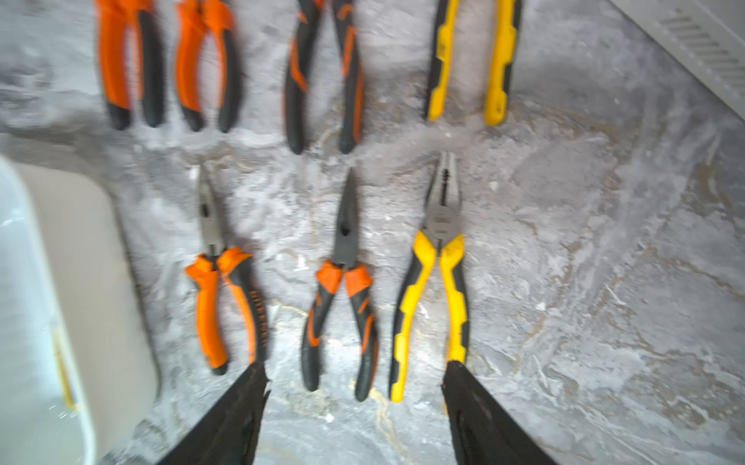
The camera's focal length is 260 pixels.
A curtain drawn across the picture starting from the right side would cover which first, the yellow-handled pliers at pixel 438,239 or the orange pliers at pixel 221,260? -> the yellow-handled pliers
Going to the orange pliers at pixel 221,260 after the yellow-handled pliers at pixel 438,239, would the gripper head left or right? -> left
